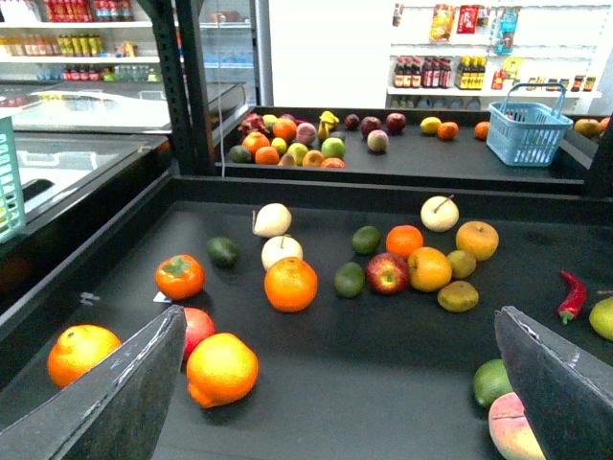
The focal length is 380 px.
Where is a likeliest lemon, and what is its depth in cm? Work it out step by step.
Pixel: (430, 269)
Endpoints: (429, 247), (429, 291)
Span in the image = 291 - 247 = 44 px
Real span ≈ 8.7 cm
Depth = focal length · real span / span in the image = 380 · 8.7 / 44 = 75.1 cm
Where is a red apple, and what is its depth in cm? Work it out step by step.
Pixel: (388, 273)
Endpoints: (366, 273), (408, 273)
Span in the image = 408 - 366 = 42 px
Real span ≈ 8.0 cm
Depth = focal length · real span / span in the image = 380 · 8.0 / 42 = 72.4 cm
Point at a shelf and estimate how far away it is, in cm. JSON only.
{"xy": [383, 384], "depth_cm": 57.7}
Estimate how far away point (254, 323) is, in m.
0.687
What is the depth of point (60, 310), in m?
0.677
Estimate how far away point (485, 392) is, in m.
0.530
